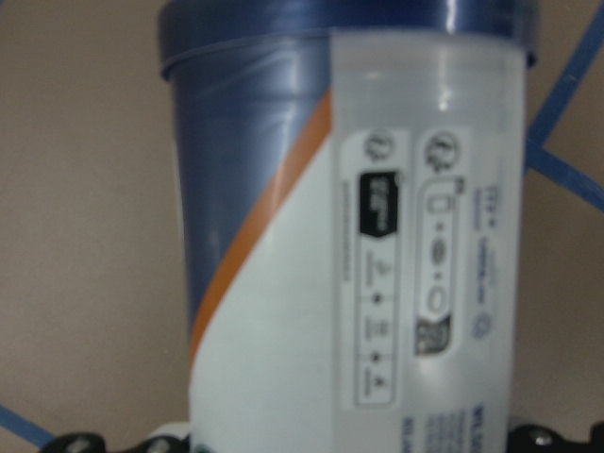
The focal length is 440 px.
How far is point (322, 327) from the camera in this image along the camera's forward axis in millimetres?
91

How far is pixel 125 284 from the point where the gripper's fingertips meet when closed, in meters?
0.11

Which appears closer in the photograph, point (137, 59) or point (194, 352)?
point (194, 352)

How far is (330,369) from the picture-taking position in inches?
3.62

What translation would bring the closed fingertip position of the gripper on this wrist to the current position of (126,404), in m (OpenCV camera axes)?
(-0.099, 0.028, 0.053)

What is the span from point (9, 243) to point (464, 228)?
20.7cm

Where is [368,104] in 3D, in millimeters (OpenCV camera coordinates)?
(13, -24, 85)

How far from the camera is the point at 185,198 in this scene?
10.5 centimetres

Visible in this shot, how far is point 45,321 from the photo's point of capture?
0.21 meters

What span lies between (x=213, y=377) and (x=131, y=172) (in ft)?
0.44

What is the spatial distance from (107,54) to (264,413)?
0.581 ft

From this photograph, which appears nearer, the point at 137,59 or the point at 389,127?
the point at 389,127

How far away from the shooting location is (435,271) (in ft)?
0.30

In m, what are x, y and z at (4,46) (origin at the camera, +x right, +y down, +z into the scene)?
(-0.136, -0.083, 0.198)

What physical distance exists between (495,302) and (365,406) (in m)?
0.04

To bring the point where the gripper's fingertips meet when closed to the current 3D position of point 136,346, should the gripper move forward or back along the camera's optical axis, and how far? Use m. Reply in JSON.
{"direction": "forward", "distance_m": 0.051}

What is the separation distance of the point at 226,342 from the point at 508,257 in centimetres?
6.7

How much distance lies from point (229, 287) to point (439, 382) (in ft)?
0.16

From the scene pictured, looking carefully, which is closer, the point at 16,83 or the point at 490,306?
the point at 490,306

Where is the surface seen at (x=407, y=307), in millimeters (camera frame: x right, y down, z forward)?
(21, 16, 90)

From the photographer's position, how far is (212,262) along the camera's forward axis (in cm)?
9.8

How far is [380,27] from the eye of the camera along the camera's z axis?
8.4 centimetres

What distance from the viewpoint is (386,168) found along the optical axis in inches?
3.38

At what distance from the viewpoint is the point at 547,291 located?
0.21 meters

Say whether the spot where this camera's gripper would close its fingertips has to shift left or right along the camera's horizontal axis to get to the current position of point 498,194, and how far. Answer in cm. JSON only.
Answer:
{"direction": "right", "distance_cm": 3.1}
